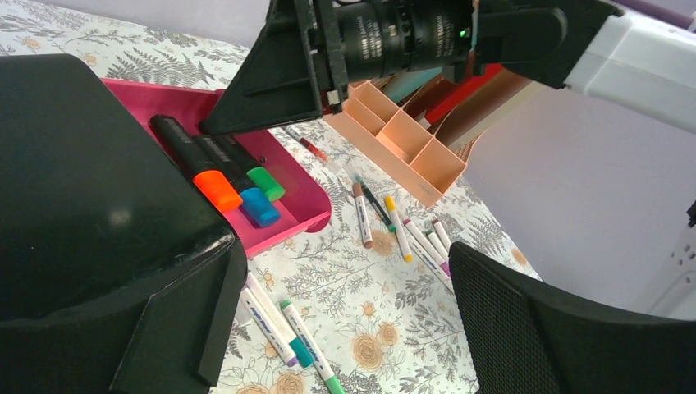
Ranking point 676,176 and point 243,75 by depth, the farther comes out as point 676,176.
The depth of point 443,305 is fifty-three centimetres.
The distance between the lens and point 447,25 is twenty-four centimetres.
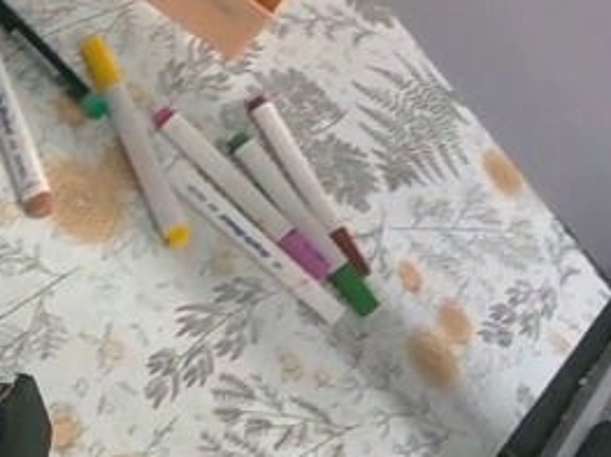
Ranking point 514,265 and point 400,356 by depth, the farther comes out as point 514,265.
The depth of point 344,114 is sixty-five centimetres.
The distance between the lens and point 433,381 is fifty-six centimetres.
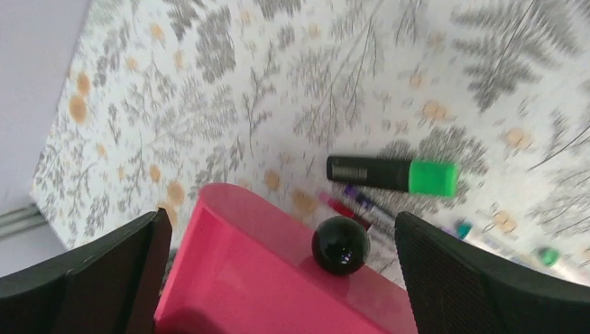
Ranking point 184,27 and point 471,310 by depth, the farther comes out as point 184,27.
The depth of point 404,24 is twenty-nine centimetres.
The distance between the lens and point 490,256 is ten centimetres.
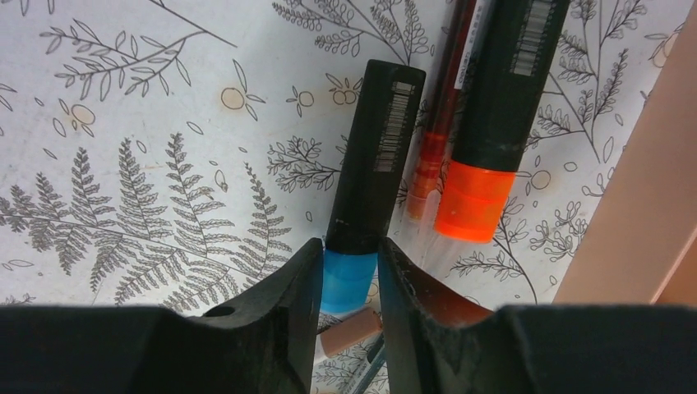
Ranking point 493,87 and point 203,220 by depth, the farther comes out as point 203,220.
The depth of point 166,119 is fourteen centimetres.
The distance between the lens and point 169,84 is thirteen centimetres.
